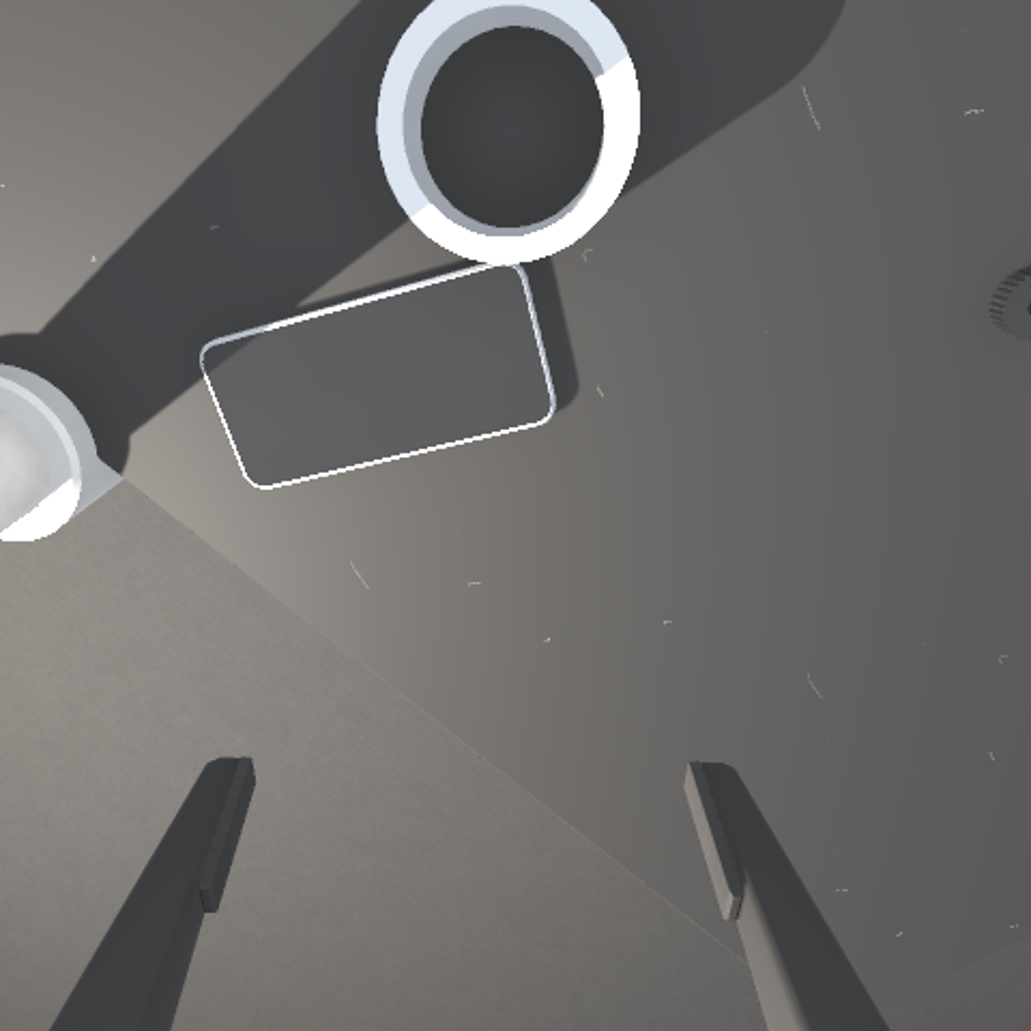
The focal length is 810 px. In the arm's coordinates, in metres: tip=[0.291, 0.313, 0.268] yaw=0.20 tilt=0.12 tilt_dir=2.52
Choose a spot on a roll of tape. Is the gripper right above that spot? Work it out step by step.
Roll of tape: pixel (413, 91)
Going straight down, the gripper lands at: (525, 310)
Offset right in the image: about -0.044 m
Offset up in the image: about 0.084 m
Image right, in the arm's axes = (cos(yaw), sin(yaw)) = (cos(0.20), sin(0.20)) = (0.980, 0.199)
Image up, in the arm's axes = (-sin(yaw), cos(yaw)) = (-0.199, 0.980)
Move = offset right * image right + offset up * image up = -0.044 * (0.980, 0.199) + 0.084 * (-0.199, 0.980) = (-0.060, 0.074) m
Target = tip + move = (0.291, 0.313) + (-0.060, 0.074) = (0.231, 0.387) m
Length of the move = sqrt((-0.060)^2 + 0.074^2) = 0.095 m
Lined up (within 0.02 m)? 0.095 >= 0.02, so no
